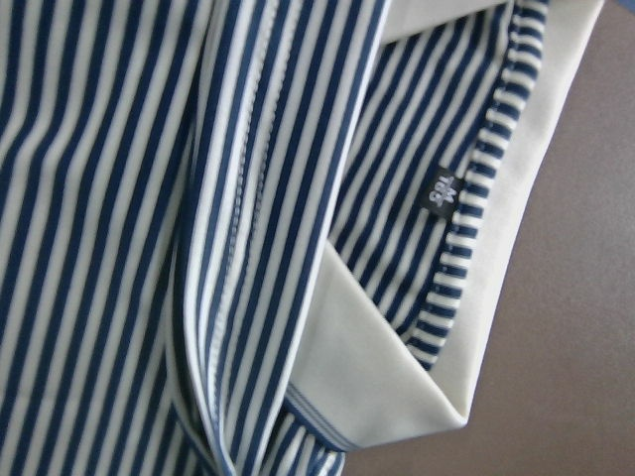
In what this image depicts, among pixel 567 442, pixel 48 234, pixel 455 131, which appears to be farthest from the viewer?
pixel 567 442

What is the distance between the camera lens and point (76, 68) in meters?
0.114

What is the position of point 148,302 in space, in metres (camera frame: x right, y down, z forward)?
(-0.047, 0.018, 0.127)

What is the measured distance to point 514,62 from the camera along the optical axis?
14.3cm

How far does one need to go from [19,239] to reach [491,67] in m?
0.143

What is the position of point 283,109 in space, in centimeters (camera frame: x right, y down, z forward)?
(-1.0, -3.4, 12.4)

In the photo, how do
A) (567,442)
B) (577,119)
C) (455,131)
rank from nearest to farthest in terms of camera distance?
(455,131)
(577,119)
(567,442)

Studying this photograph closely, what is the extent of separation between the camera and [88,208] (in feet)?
0.392

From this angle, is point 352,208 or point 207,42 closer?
point 207,42

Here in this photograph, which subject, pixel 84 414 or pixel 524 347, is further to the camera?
pixel 524 347

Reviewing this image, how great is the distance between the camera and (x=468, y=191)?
146 millimetres

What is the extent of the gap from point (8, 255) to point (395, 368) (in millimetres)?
112

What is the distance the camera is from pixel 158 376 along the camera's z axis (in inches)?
5.19

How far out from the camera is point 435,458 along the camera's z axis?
0.554 feet

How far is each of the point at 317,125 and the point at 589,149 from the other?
0.366 ft

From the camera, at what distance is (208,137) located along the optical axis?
118 mm

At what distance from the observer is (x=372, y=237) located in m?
0.147

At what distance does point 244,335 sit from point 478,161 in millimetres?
90

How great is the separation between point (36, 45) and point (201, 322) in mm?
80

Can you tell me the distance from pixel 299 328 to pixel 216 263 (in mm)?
31

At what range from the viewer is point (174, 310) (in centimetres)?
12.5

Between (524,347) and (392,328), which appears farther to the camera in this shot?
(524,347)

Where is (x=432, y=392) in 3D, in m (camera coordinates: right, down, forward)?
(0.036, 0.049, 0.145)
